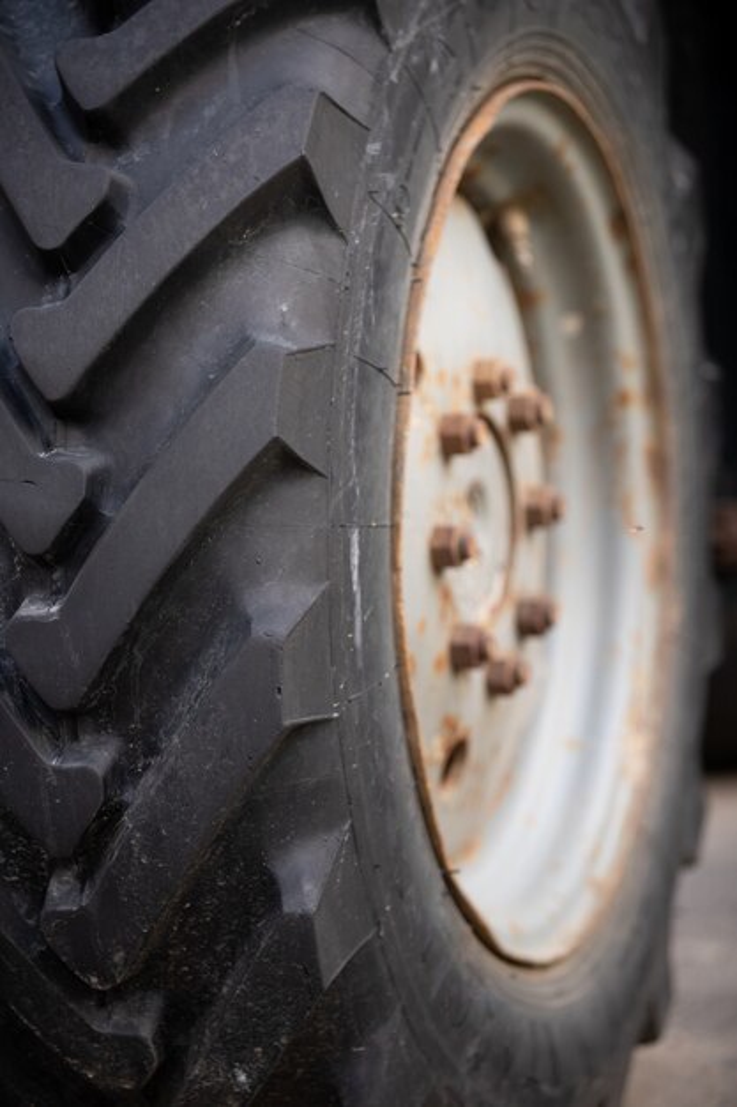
1. Measure longest side of the wheel center. Give it in meters. A rough figure will do. Just the number.
0.5
2. Which is at a greater distance from the camera, the wheel center or the deep tread lug @ (181, 777)?
wheel center
3. Is the deep tread lug @ (181, 777) more than 0.02 meters wide, edge to edge?
Yes.
